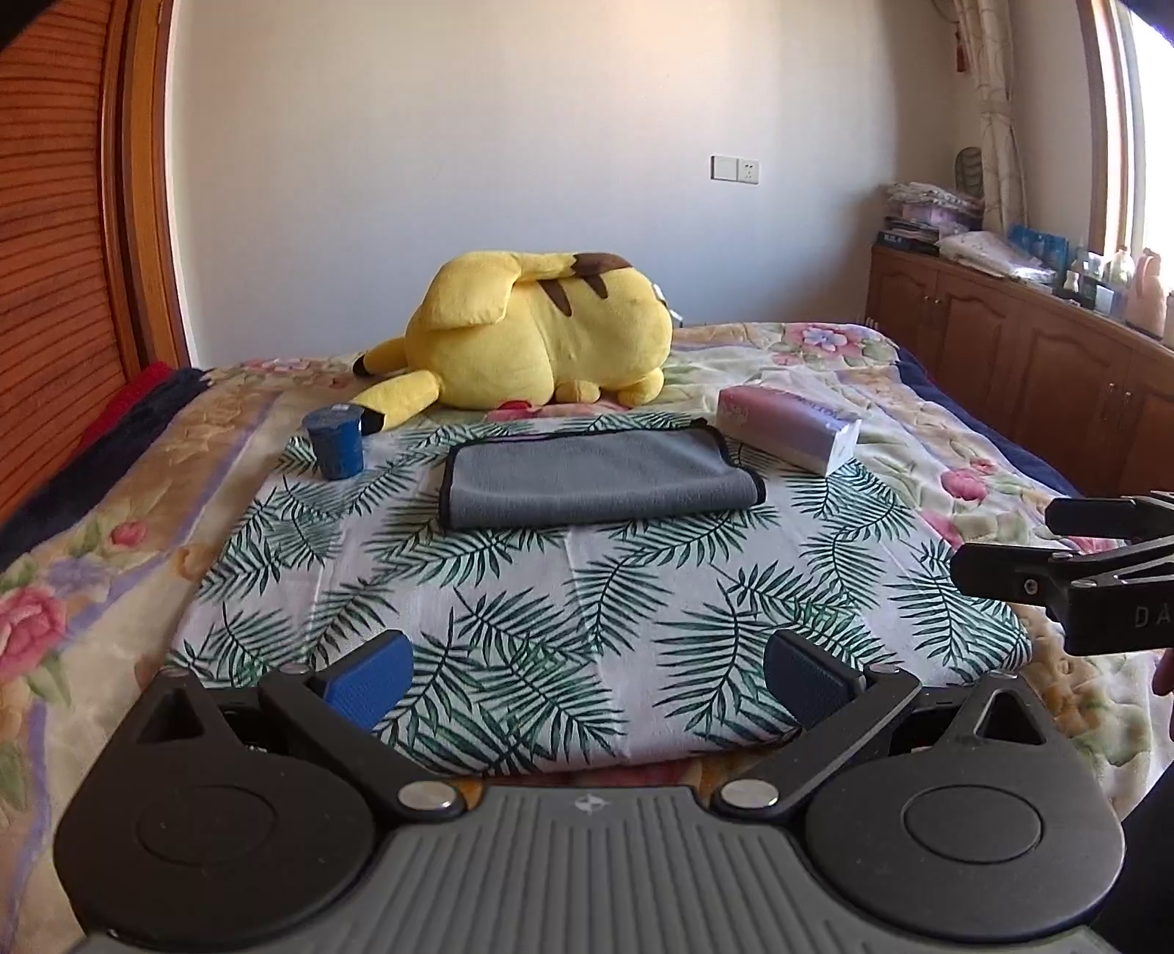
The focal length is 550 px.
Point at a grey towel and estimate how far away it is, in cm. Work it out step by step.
Pixel: (613, 475)
Opposite edges: (442, 488), (734, 466)
Apparent span = √((734 - 442)² + (488 - 466)²) = 293 px
True span ≈ 28.3 cm
Distance = focal length × true span / apparent span = 550 × 28.3 / 293 = 53.1 cm
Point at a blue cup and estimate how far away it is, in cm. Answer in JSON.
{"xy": [332, 428], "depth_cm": 49.9}
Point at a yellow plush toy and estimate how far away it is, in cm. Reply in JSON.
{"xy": [503, 326], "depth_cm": 69.1}
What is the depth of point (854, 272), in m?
1.717
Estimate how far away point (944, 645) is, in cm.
33.4
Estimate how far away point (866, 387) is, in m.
0.879
